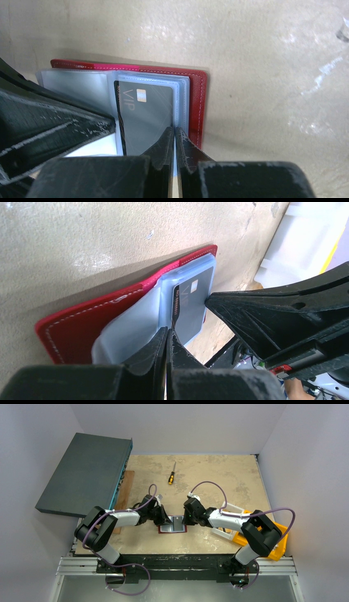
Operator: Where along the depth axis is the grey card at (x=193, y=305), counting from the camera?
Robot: 16.8 centimetres
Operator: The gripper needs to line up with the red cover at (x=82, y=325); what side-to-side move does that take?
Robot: Left 4.8 centimetres
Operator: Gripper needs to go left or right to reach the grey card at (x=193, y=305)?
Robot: Right
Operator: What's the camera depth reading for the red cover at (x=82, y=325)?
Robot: 10.3 centimetres
